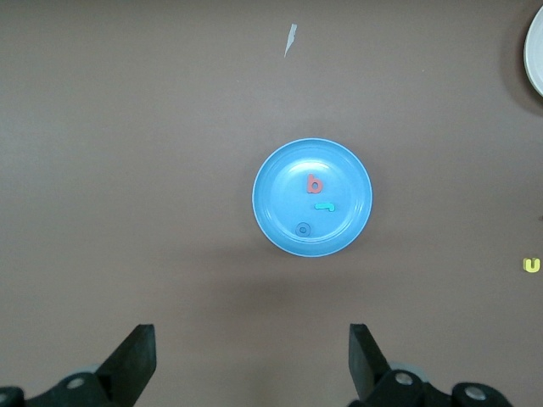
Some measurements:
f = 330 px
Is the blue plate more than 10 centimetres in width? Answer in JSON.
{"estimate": true}

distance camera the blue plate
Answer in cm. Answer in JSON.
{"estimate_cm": 55.9}

